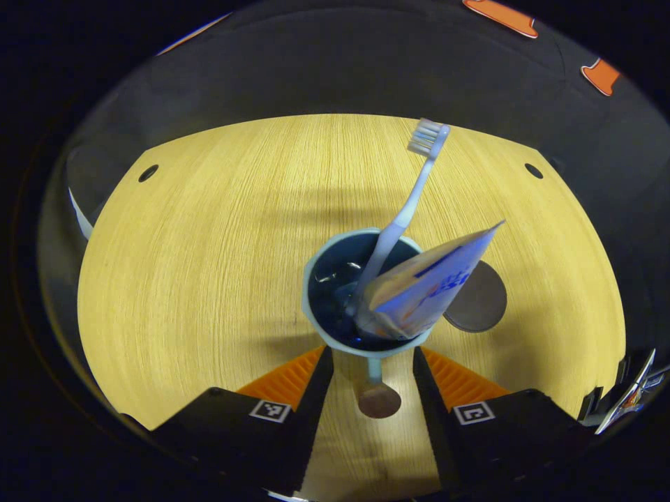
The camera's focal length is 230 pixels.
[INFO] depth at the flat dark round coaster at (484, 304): 20.2 cm
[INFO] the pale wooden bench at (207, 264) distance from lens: 23.4 cm
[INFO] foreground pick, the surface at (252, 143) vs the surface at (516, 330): The surface at (516, 330)
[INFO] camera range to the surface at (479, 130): 36.0 cm
